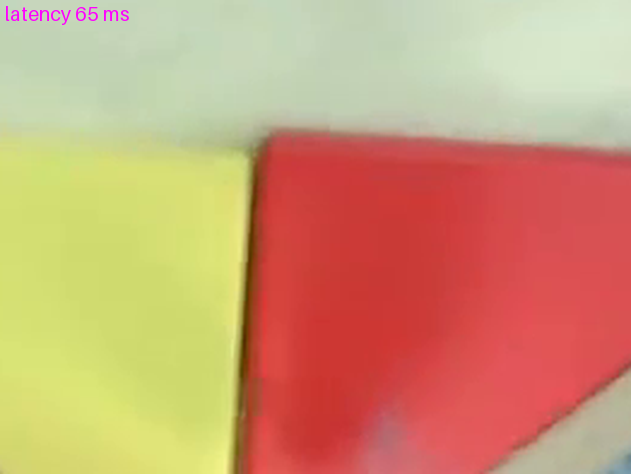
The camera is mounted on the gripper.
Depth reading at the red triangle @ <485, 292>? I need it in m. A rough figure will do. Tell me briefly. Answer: Somewhere near 0.13m.
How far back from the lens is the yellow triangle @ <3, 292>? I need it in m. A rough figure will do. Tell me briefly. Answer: Estimated at 0.13m.
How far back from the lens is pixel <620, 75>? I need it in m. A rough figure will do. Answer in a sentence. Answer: It's roughly 0.13m from the lens.
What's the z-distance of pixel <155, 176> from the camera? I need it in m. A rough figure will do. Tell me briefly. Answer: About 0.12m from the camera.
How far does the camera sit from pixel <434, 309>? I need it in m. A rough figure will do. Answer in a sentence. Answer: I'd say 0.13m.
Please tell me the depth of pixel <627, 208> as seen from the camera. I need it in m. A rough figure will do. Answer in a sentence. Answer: It's roughly 0.12m from the lens.
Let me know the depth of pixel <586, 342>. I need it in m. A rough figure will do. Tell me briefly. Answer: About 0.13m from the camera.
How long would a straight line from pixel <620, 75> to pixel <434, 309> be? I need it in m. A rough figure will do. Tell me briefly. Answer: Just about 0.03m.
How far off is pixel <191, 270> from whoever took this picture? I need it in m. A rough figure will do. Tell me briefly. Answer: 0.13m.
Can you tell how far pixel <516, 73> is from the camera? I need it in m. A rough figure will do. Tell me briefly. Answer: 0.13m.
